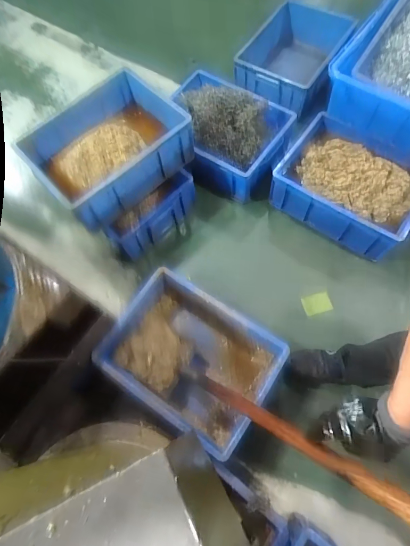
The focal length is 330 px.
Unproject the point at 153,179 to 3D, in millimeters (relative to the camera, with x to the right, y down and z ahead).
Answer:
(-169, -310, 1078)

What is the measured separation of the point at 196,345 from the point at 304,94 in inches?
39.24

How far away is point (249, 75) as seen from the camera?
1326 mm

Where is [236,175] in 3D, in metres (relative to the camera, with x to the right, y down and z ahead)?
(0.111, -0.342, 1.144)

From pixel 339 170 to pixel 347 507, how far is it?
1.031 m

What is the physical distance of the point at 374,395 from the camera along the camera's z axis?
0.982 metres

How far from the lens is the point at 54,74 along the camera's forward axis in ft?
5.079

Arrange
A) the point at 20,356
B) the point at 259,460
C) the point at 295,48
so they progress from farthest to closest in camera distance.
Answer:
the point at 295,48, the point at 259,460, the point at 20,356

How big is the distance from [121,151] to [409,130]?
0.937 metres

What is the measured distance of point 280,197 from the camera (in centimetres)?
118.8

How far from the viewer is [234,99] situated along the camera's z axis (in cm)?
115.3

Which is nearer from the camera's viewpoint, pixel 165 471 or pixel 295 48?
pixel 165 471

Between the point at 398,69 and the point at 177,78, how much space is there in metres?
0.907

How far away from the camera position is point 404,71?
105.7 cm

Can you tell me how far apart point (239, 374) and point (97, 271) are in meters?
0.646

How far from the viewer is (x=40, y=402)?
3.059ft

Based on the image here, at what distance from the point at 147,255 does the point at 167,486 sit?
0.939 metres

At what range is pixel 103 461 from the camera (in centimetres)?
63.1

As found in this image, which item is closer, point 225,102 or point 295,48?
point 225,102

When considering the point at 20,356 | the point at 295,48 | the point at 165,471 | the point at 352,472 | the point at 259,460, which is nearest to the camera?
the point at 165,471

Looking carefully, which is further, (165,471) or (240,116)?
(240,116)

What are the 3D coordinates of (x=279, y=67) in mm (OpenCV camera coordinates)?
(352, -968, 1539)

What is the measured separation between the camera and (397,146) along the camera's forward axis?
1116 mm
